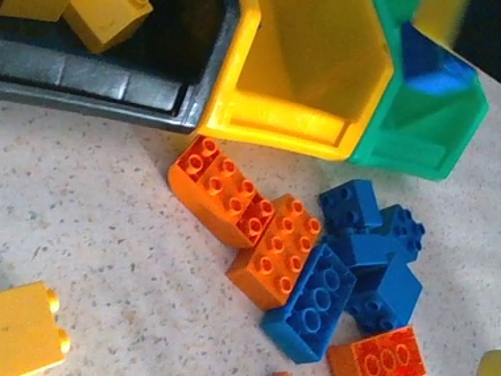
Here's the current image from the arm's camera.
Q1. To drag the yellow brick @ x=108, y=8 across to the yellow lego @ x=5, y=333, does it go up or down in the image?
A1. Down

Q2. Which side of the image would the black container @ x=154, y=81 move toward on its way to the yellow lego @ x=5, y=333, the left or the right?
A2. Left

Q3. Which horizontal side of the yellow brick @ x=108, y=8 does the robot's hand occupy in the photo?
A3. Right

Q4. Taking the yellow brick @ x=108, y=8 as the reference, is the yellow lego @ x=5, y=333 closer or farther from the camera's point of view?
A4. Closer

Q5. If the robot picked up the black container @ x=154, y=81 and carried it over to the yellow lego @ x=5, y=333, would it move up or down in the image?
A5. Down

